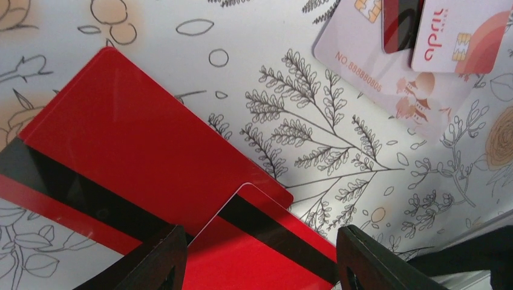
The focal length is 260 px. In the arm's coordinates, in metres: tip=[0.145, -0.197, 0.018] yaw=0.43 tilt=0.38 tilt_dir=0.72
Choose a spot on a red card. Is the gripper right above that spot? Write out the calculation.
Red card: pixel (257, 251)
Going straight down, the gripper lands at: (251, 219)
Error right in the picture ≈ 0.002 m
Error up in the picture ≈ -0.016 m
Picture right, in the arm's axes = (cos(yaw), sin(yaw)) = (cos(0.43), sin(0.43)) = (0.909, 0.417)
Picture up, in the arm's axes = (-sin(yaw), cos(yaw)) = (-0.417, 0.909)
Move = error right × picture right + error up × picture up = 0.002 × (0.909, 0.417) + (-0.016) × (-0.417, 0.909) = (0.008, -0.014) m
Goal = tip + move = (0.145, -0.197) + (0.008, -0.014) = (0.153, -0.211) m
Length of the move = √(0.008² + (-0.014)²) = 0.016 m
Lined up (within 0.02 m)? 0.016 < 0.02, so yes
